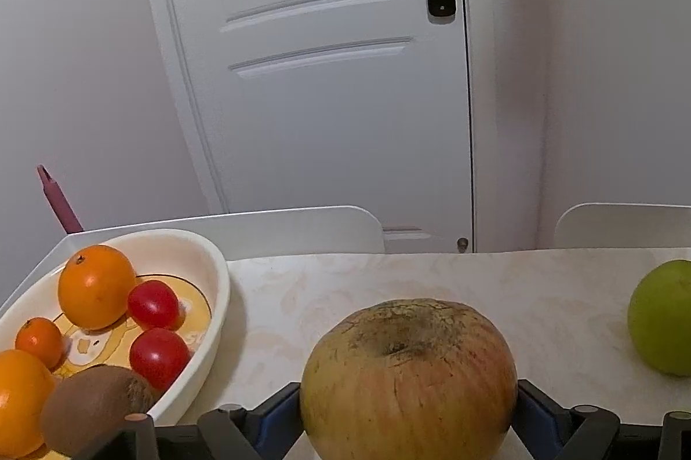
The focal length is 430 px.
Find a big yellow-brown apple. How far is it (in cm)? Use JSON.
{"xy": [407, 395], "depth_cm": 11.3}
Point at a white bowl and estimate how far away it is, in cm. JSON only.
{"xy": [181, 254], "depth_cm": 25.8}
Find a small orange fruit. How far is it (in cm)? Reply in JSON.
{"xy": [97, 280], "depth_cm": 21.7}
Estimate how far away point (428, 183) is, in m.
1.190
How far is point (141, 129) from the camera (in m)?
0.918
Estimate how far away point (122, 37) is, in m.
0.769
